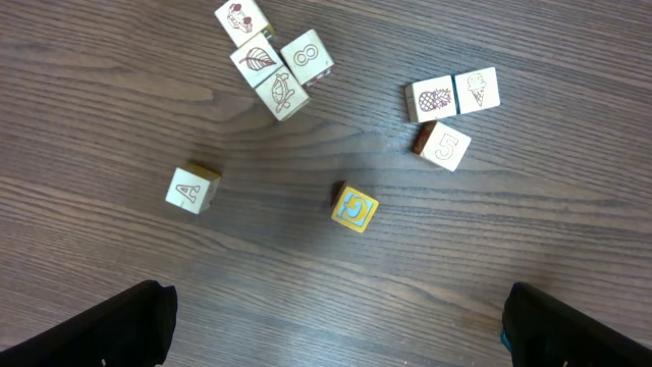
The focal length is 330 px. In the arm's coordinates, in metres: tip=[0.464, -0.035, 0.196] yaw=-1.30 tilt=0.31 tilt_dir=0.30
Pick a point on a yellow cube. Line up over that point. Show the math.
Yellow cube: at (357, 205)
Where the gripper would land: (328, 189)
Offset right in the image ~ 0.024 m
Offset up in the image ~ -0.009 m
Image right, in the arm's axes = (cos(yaw), sin(yaw)) = (cos(-1.30), sin(-1.30)) = (0.267, -0.964)
Image up, in the arm's axes = (-sin(yaw), cos(yaw)) = (0.964, 0.267)
Move = offset right * image right + offset up * image up = 0.024 * (0.267, -0.964) + (-0.009) * (0.964, 0.267) = (-0.002, -0.026) m
Target = tip + move = (0.464, -0.035) + (-0.002, -0.026) = (0.462, -0.061) m
Length of the move = sqrt((-0.002)**2 + (-0.026)**2) = 0.026 m
Lined up to begin with (within 0.02 m)? 0.026 >= 0.02, so no
